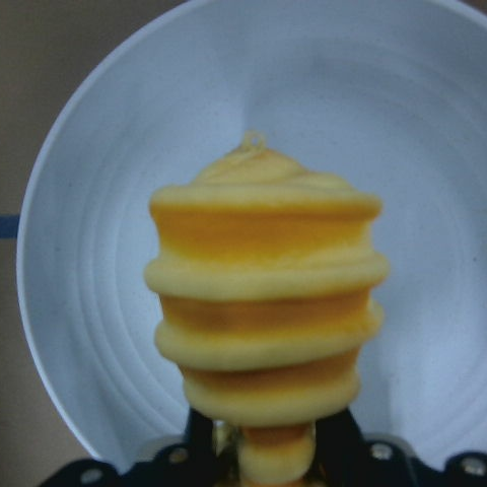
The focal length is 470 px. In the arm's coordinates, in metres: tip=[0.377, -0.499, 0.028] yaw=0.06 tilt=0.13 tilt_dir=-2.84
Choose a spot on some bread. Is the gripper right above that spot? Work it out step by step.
Bread: at (264, 304)
Going straight down, the gripper lands at: (269, 372)
Error right in the image ≈ 0.003 m
Error up in the image ≈ 0.051 m
Image right, in the arm's axes = (cos(yaw), sin(yaw)) = (cos(0.06), sin(0.06)) = (0.998, 0.060)
Image up, in the arm's axes = (-sin(yaw), cos(yaw)) = (-0.060, 0.998)
Move = error right × image right + error up × image up = 0.003 × (0.998, 0.060) + 0.051 × (-0.060, 0.998) = (0.000, 0.051) m
Goal = tip + move = (0.377, -0.499) + (0.000, 0.051) = (0.377, -0.448) m
Length of the move = √(0.000² + 0.051²) = 0.051 m
Lined up (within 0.02 m)? 0.051 ≥ 0.02, so no
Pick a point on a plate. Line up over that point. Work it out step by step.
Plate: at (472, 202)
Going straight down, the gripper lands at: (269, 372)
Error right in the image ≈ 0.074 m
Error up in the image ≈ 0.069 m
Image right, in the arm's axes = (cos(yaw), sin(yaw)) = (cos(0.06), sin(0.06)) = (0.998, 0.060)
Image up, in the arm's axes = (-sin(yaw), cos(yaw)) = (-0.060, 0.998)
Move = error right × image right + error up × image up = 0.074 × (0.998, 0.060) + 0.069 × (-0.060, 0.998) = (0.070, 0.073) m
Goal = tip + move = (0.377, -0.499) + (0.070, 0.073) = (0.447, -0.426) m
Length of the move = √(0.070² + 0.073²) = 0.101 m
Lined up before the move (within 0.02 m)? 0.101 ≥ 0.02, so no
